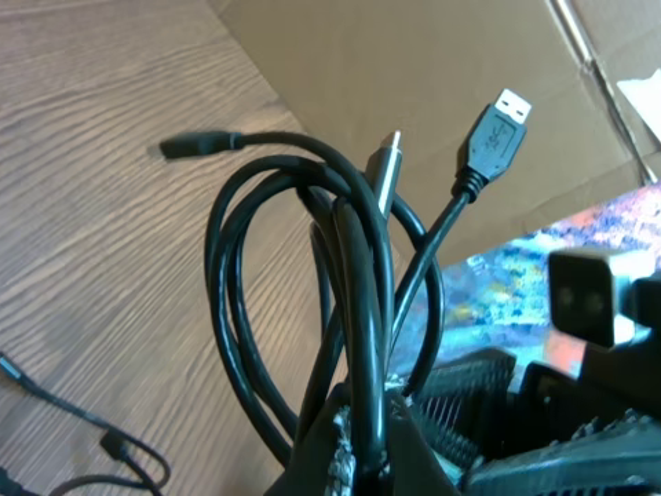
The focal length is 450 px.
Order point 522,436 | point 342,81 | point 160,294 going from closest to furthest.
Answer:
1. point 522,436
2. point 160,294
3. point 342,81

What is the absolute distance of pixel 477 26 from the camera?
609mm

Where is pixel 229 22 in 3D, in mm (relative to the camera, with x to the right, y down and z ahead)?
(-163, -368, 747)

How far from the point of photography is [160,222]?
0.516 m

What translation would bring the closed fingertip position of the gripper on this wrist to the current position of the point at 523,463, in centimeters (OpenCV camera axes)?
(5.1, 3.2, 3.6)

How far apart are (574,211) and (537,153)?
0.404ft

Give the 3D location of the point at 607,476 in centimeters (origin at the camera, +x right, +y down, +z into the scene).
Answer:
(8.6, 7.1, 13.0)

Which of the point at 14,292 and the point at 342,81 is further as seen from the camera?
the point at 342,81

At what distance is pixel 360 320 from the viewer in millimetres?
89

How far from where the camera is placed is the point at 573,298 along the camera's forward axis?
19.1cm

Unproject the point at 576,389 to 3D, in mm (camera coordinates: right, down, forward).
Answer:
(110, 63, 190)

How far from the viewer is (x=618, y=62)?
57.0 centimetres

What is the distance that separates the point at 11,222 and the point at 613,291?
0.456m

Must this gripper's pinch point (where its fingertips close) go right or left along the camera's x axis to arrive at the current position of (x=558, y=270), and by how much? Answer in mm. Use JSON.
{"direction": "right", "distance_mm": 97}

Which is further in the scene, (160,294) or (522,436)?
(160,294)

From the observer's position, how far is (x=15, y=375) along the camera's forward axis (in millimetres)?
366

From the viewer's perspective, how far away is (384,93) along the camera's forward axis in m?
0.714

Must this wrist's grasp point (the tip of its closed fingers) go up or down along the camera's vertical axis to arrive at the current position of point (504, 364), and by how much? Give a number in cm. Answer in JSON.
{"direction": "down", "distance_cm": 2.5}

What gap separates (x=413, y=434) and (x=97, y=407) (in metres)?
0.404

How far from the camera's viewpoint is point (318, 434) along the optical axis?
70 millimetres

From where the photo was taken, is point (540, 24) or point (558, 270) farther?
point (540, 24)

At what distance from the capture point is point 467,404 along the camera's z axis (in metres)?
0.214

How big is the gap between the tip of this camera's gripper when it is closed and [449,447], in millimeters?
138

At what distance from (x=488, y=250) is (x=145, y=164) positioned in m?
0.584

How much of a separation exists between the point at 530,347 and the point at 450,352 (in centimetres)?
17.6

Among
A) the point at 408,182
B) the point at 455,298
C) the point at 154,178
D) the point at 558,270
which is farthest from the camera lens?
the point at 455,298

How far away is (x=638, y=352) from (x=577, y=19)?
1.815ft
